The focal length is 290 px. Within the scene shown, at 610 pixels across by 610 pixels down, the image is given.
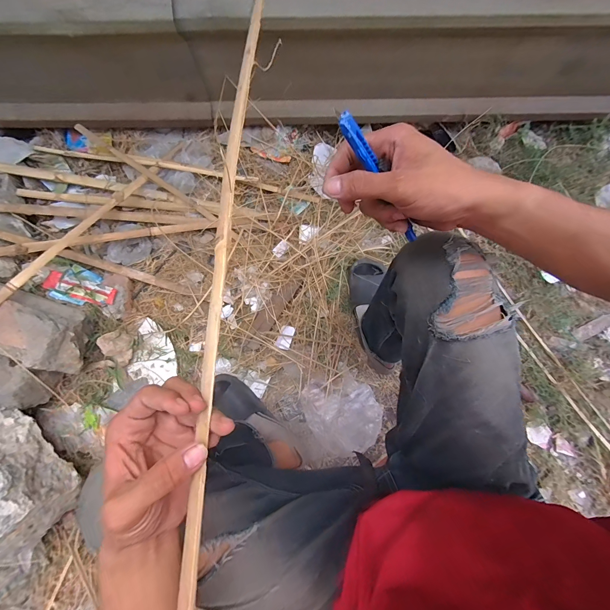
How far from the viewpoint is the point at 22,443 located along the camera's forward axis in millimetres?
619

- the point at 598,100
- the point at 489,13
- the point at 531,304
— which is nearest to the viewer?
the point at 489,13

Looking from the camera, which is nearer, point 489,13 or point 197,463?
point 197,463

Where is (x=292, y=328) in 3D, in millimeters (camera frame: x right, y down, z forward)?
(-35, 66, 813)

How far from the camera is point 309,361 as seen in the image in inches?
31.37

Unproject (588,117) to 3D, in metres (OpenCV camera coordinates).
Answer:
(0.896, -0.594, 0.906)

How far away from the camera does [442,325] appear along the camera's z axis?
0.314 metres

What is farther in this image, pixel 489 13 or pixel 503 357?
pixel 489 13

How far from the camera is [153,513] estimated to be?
0.701 ft

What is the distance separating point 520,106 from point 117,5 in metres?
1.145

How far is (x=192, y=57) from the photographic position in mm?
767

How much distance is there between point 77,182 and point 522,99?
1407 millimetres

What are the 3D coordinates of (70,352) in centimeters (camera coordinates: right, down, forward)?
(-56.6, 11.6, 69.3)

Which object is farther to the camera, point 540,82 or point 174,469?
point 540,82

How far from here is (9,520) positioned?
531mm

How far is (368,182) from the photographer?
0.232 meters

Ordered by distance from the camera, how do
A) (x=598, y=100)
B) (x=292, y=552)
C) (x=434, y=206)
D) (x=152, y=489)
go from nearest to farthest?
(x=152, y=489)
(x=434, y=206)
(x=292, y=552)
(x=598, y=100)

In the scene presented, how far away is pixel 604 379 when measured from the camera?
2.571 ft

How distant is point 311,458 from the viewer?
76.5 cm

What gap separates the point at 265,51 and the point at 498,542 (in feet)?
3.417

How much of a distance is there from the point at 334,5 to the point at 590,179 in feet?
3.035

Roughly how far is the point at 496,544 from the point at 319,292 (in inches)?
24.68

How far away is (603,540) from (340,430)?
543 millimetres
